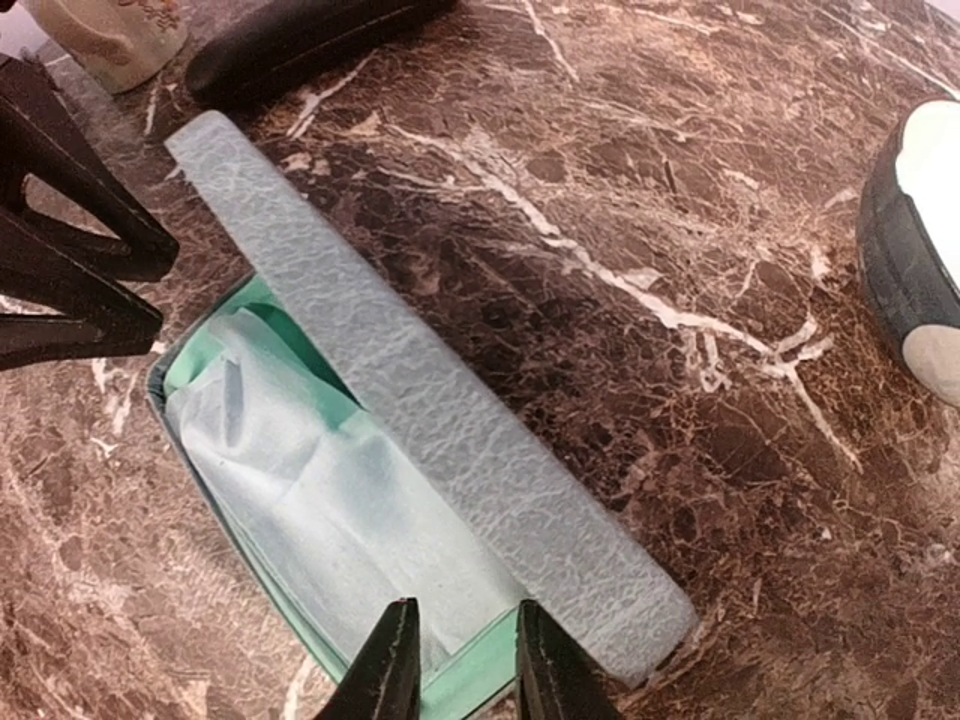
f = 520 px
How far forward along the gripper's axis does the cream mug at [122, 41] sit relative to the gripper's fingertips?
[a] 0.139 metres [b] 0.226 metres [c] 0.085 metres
[b]
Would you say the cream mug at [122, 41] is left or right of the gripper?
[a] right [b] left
[b]
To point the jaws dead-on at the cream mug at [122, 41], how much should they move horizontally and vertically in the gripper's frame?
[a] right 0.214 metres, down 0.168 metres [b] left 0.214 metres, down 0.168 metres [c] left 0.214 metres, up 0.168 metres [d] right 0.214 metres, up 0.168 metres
[c]
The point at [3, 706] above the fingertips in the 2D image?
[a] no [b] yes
[a]
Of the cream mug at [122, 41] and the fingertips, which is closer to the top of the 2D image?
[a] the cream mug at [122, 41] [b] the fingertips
[a]
